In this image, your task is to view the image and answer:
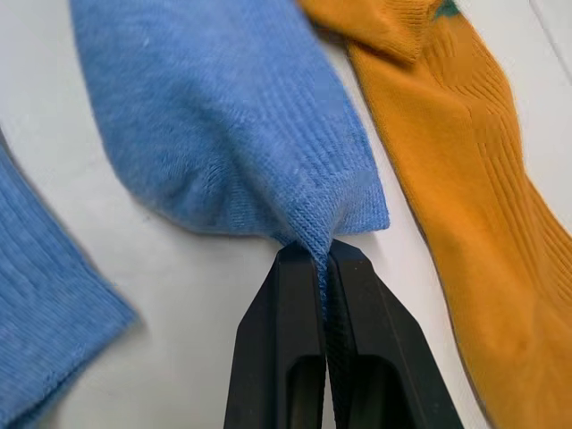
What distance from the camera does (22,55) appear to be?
0.102 metres

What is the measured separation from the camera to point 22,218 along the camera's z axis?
0.307 feet

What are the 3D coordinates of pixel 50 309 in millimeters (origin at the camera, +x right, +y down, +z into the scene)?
(-61, 25, 89)

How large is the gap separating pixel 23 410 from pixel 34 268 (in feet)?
0.110

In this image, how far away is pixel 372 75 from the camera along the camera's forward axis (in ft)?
0.457

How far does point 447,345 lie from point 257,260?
0.075 metres

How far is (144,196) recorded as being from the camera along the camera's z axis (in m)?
0.104

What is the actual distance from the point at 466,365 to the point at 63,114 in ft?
0.509

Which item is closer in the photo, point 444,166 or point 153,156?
point 153,156

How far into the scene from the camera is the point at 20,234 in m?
0.092

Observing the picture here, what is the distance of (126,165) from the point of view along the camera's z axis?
0.104m

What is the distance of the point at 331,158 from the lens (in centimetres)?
10.5

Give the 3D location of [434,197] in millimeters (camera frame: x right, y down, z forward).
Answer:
(56, -6, 131)

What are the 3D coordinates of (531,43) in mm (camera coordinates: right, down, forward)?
(138, -95, 195)

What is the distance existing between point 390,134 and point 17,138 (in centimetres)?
12.3

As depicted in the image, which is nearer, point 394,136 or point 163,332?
point 163,332

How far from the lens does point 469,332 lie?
121 mm

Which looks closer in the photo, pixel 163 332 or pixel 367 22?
pixel 163 332

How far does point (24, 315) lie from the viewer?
0.087m

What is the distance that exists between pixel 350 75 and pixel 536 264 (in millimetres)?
105

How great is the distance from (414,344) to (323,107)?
7.8 cm
